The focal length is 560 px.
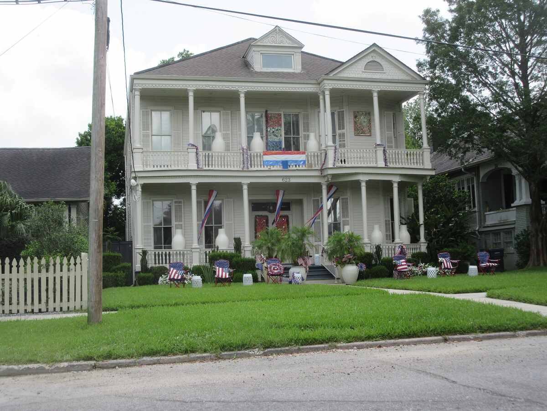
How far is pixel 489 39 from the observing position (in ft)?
74.1

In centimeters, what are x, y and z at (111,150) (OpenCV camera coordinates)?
(-1162, -392, 3997)

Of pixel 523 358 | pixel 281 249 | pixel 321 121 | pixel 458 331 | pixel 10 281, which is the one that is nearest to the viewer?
pixel 523 358

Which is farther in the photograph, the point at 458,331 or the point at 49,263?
the point at 49,263

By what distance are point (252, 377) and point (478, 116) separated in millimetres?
18820

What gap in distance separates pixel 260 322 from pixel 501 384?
14.5ft

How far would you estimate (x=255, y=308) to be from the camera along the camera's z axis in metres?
11.4

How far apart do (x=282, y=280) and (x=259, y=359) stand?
13716 mm

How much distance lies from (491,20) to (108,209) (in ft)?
90.6

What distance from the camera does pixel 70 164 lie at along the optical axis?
29.7 meters

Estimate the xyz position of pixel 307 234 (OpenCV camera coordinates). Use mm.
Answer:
(1249, 1067, 20172)

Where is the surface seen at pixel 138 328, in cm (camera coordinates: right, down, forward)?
(-230, 209, 948)

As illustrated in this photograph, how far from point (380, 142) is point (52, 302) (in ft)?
50.9

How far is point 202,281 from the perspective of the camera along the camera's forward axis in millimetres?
20219

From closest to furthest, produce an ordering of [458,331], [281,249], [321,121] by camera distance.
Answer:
[458,331]
[281,249]
[321,121]

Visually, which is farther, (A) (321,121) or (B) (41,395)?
(A) (321,121)

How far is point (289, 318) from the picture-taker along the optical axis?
31.9 feet

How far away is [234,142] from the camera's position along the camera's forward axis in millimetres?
24109

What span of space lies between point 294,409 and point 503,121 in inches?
765

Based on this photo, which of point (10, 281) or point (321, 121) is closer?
point (10, 281)

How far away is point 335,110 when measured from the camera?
24.6m

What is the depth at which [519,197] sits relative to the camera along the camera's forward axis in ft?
82.6

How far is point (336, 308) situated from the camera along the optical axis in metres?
11.1
